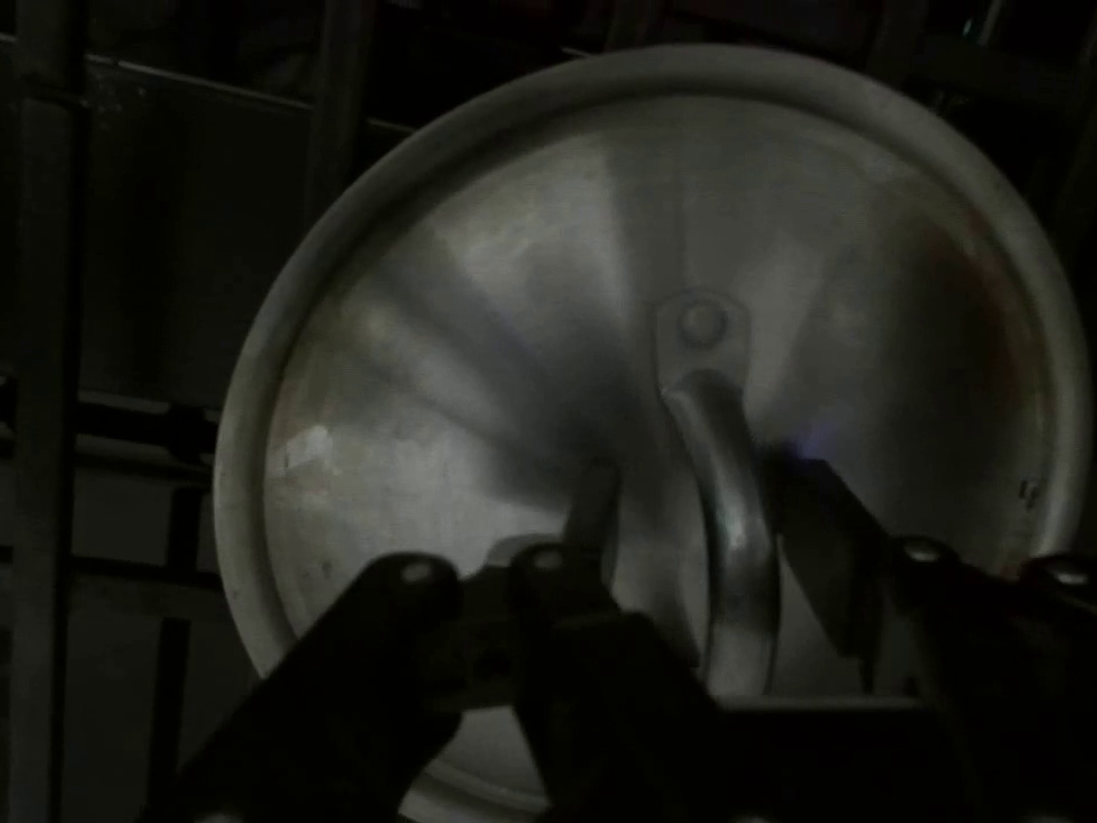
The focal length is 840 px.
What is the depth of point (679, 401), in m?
0.165
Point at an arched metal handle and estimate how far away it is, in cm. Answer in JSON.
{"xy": [698, 321], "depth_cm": 17.2}
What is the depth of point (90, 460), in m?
0.205
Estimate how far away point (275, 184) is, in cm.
18.9
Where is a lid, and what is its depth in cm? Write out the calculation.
Location: (667, 173)
Edges: (236, 370), (1077, 327)
Span in the image = √((1077 - 236)² + (370 - 327)²) = 842 px
True span ≈ 18.0 cm
Depth = focal length × true span / span in the image = 840 × 18.0 / 842 = 18.0 cm
